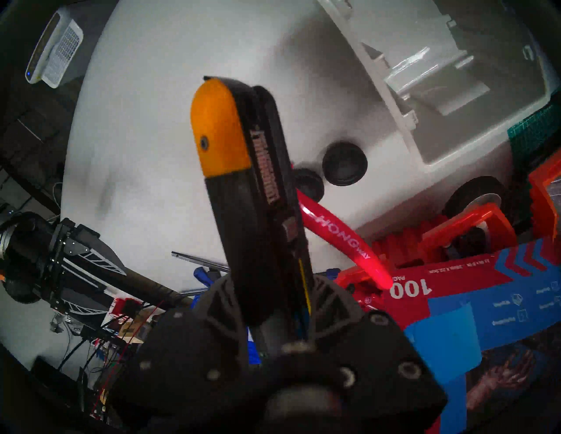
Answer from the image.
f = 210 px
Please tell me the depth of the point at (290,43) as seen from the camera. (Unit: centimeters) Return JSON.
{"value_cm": 20.1}

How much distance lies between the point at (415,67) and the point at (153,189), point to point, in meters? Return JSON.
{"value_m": 0.417}

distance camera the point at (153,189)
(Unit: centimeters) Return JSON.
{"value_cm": 35.2}

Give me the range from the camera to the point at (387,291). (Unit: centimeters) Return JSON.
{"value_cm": 19.7}

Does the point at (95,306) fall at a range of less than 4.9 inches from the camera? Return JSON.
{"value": false}

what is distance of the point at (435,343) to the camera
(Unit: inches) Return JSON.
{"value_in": 5.7}

